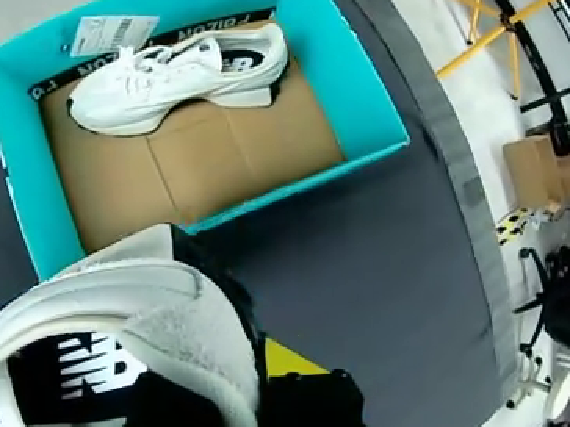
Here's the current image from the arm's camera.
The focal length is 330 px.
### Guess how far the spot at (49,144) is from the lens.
14.4 in

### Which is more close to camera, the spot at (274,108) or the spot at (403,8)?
The spot at (274,108)

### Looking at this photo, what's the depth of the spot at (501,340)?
22.8 in

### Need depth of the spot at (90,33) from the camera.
11.9 in

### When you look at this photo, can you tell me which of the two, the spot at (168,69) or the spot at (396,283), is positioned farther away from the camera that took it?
The spot at (396,283)

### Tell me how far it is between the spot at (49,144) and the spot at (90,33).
6.6 in

